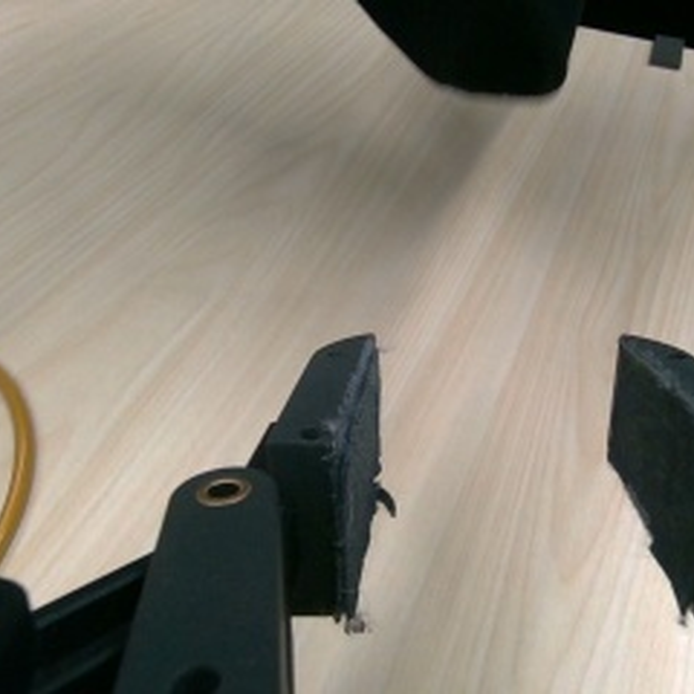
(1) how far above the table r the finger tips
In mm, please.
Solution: 94
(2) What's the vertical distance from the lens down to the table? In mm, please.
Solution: 184
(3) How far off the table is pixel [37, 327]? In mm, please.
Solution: 0
